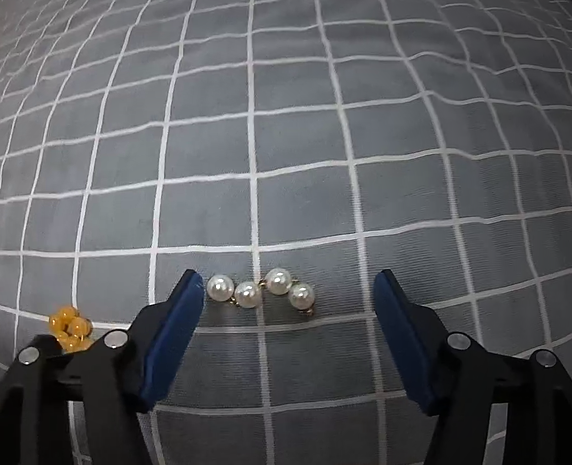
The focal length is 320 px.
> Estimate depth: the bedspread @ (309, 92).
About 16.8 cm.
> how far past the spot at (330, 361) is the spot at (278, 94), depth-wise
About 4.2 cm.
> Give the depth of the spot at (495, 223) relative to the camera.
About 13.9 cm.
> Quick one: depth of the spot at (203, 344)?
About 13.2 cm.
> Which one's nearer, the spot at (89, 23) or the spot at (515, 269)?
The spot at (515, 269).
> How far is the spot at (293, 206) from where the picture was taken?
About 15.0 cm.
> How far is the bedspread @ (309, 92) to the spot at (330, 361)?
About 14.0 cm.
